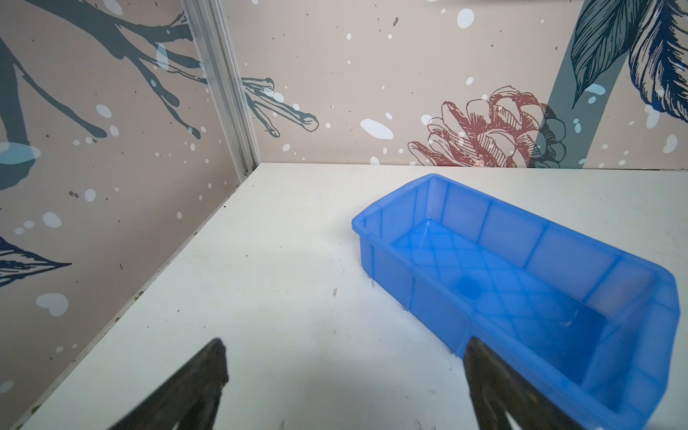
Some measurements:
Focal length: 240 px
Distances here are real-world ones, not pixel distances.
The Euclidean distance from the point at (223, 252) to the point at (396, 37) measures 39.3 cm.
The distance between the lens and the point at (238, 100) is 45.4 cm.
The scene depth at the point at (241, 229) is 32.8 cm.
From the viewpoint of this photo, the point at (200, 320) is 22.6 cm away.
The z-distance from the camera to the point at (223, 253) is 29.3 cm.
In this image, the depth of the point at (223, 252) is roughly 29.4 cm.
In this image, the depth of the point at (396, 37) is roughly 38.3 cm.
